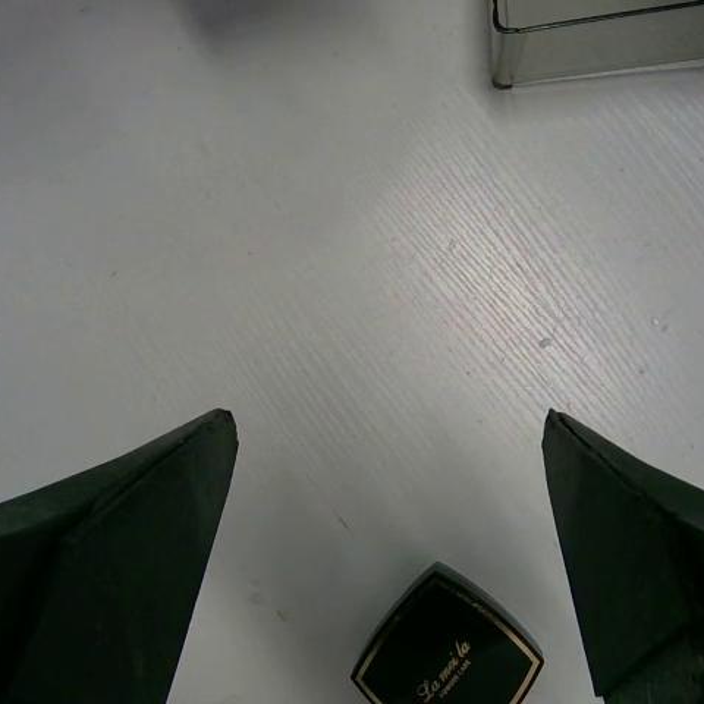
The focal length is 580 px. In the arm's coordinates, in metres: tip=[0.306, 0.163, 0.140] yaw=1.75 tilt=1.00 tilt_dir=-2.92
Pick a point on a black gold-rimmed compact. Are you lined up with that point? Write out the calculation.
Black gold-rimmed compact: at (446, 646)
Spot straight below the gripper: (415, 423)
Offset right in the picture ≈ 0.015 m
Offset up in the picture ≈ -0.096 m
Picture right, in the arm's axes = (cos(yaw), sin(yaw)) = (cos(1.75), sin(1.75)) = (-0.178, 0.984)
Picture up, in the arm's axes = (-sin(yaw), cos(yaw)) = (-0.984, -0.178)
Move = offset right × picture right + offset up × picture up = 0.015 × (-0.178, 0.984) + (-0.096) × (-0.984, -0.178) = (0.092, 0.032) m
Goal = tip + move = (0.306, 0.163) + (0.092, 0.032) = (0.398, 0.195) m
Length of the move = √(0.092² + 0.032²) = 0.097 m
Lined up (within 0.02 m)? 0.097 ≥ 0.02, so no
